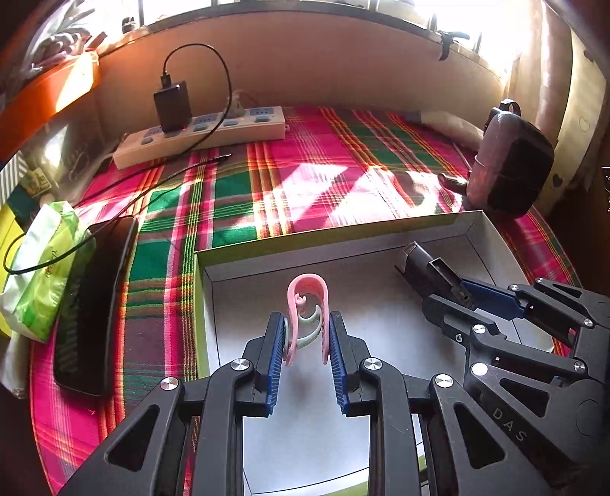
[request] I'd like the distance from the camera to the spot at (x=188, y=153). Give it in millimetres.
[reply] 257 mm
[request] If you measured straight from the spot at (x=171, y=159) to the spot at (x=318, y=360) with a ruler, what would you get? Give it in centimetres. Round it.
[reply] 29 cm
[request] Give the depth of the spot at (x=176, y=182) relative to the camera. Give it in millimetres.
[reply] 220 mm
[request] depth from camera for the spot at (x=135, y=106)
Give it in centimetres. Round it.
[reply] 28 cm
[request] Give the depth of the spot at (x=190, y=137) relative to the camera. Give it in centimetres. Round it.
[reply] 24 cm
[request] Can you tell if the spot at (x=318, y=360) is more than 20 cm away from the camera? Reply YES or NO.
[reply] NO
